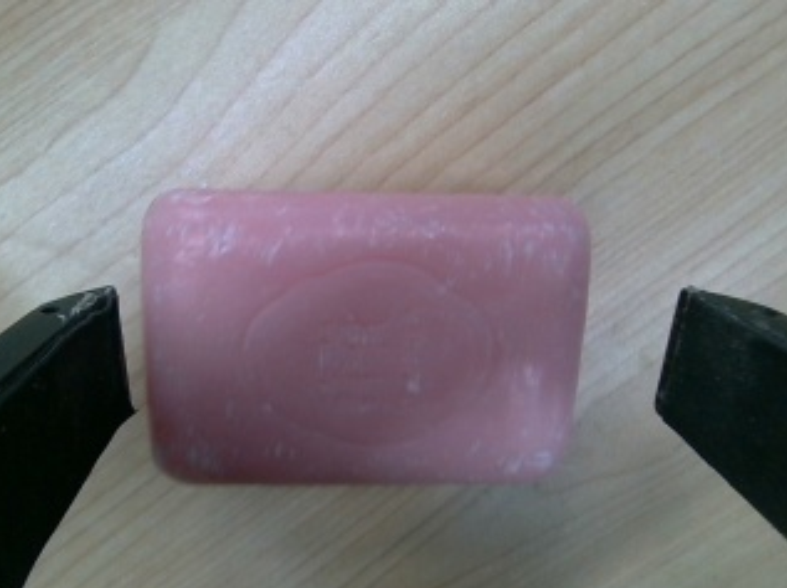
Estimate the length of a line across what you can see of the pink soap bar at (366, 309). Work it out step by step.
Physical size ≈ 5.0 cm
Edges: (366, 194), (366, 482)
Size in pixels = 482 - 194 = 288 px
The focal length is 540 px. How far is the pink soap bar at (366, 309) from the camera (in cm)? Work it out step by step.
Distance = focal length × physical size / size in pixels = 540 × 5.0 / 288 = 9.4 cm
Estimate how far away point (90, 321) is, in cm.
7.7
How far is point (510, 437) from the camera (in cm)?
9.3
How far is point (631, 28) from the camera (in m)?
0.109
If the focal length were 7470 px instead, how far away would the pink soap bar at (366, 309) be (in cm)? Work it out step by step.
Distance = focal length × physical size / size in pixels = 7470 × 5.0 / 288 = 129.7 cm
